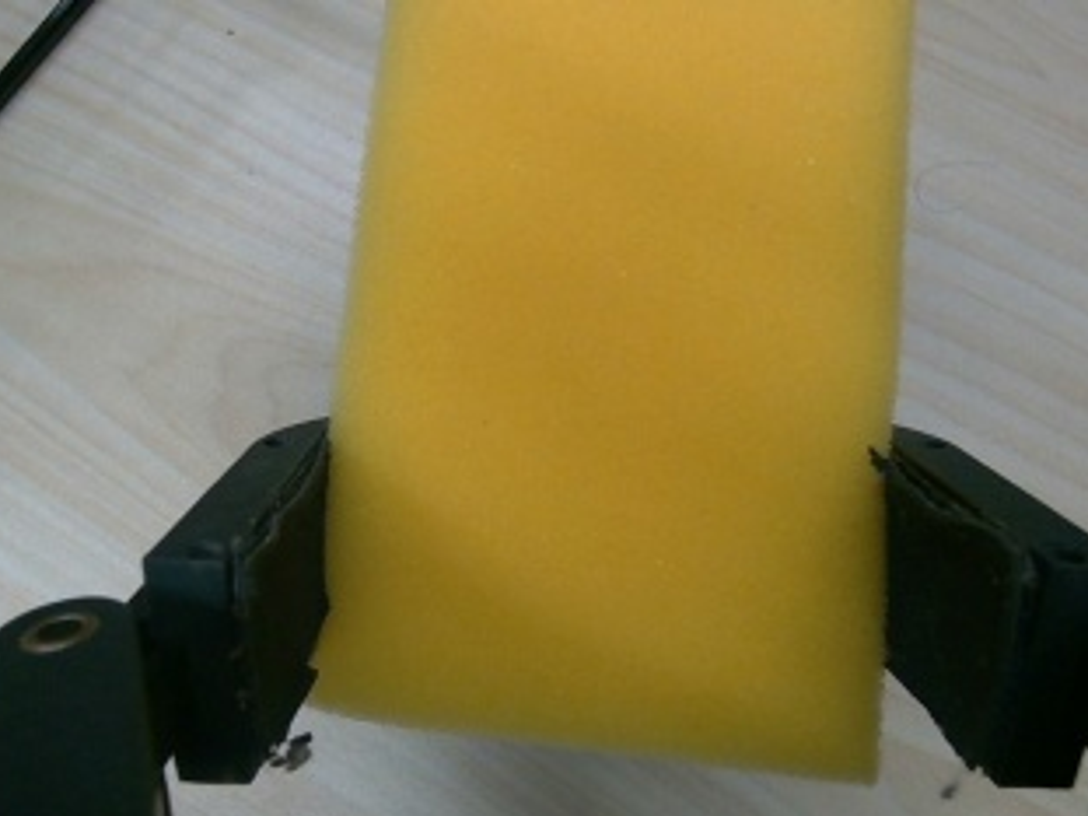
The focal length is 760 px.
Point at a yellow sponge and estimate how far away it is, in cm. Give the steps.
Location: (617, 376)
Edges: (344, 363), (889, 389)
Size in the image = sqrt((889 - 344)**2 + (389 - 363)**2) = 546 px
Real size ~ 6.6 cm
Depth = focal length * real size / size in the image = 760 * 6.6 / 546 = 9.2 cm
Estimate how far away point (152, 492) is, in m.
0.172
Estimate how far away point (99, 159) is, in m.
0.193
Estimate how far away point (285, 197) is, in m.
0.190
